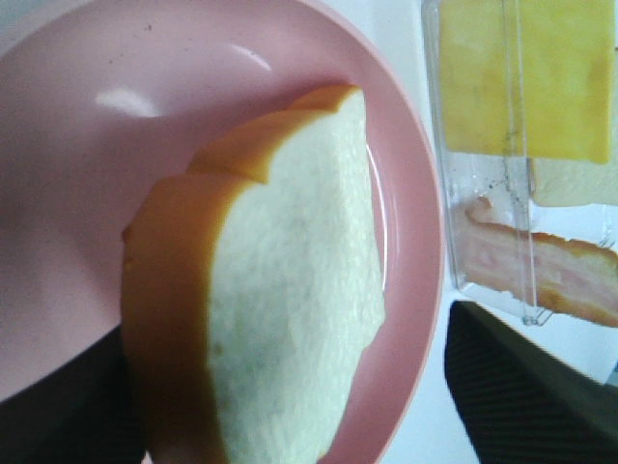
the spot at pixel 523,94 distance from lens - 9 in
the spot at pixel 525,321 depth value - 10 in
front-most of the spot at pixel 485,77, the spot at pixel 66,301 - The spot at pixel 66,301
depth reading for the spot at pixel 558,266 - 9 in
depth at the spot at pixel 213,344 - 3 in
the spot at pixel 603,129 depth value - 8 in
